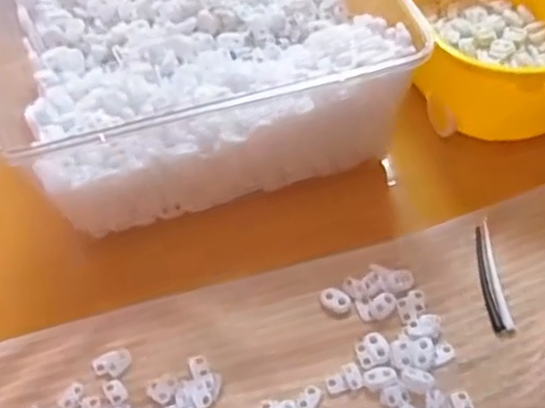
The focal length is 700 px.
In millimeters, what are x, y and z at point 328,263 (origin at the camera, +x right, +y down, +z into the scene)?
(42, 44, 528)

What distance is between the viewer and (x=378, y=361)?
1.576 feet

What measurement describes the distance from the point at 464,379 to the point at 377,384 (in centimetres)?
5.9

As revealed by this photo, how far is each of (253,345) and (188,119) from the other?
16.6 cm

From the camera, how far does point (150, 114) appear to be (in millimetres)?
510

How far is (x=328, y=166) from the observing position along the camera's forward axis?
1.810 feet

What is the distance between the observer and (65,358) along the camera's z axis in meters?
0.500

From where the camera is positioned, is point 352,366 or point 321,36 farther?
point 321,36

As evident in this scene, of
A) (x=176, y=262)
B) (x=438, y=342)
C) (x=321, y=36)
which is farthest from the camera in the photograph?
(x=176, y=262)

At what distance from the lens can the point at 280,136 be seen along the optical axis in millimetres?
500

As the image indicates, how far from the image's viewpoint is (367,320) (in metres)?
0.499

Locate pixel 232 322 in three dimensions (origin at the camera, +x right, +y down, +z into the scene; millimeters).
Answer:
(-27, 83, 505)

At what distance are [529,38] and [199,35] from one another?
301mm

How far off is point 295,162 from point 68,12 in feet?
0.787

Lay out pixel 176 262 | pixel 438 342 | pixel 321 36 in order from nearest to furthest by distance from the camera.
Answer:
pixel 438 342
pixel 321 36
pixel 176 262

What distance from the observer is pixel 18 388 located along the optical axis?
492 mm

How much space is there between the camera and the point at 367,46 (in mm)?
509

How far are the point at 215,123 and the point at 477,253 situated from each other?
214 mm

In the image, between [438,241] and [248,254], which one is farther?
[248,254]

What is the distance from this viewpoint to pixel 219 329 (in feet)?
1.650

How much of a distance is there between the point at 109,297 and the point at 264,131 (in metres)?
0.224

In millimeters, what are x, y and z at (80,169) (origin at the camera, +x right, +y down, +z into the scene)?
(-134, -25, 499)

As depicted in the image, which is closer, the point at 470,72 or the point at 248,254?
the point at 470,72
